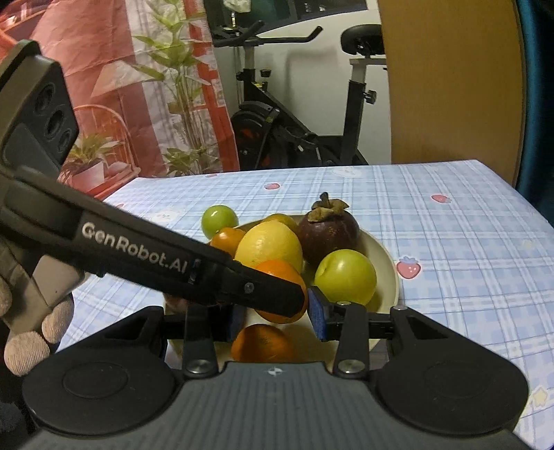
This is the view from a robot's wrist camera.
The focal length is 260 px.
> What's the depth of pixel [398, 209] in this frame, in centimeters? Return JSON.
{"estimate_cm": 30.4}
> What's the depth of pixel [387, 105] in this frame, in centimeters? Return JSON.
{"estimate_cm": 99.6}
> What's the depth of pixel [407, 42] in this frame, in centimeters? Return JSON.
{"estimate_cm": 37.1}
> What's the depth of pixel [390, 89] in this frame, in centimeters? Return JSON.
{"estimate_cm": 46.5}
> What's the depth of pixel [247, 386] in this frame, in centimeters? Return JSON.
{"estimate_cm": 5.3}
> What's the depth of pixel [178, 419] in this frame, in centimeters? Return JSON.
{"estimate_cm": 4.0}
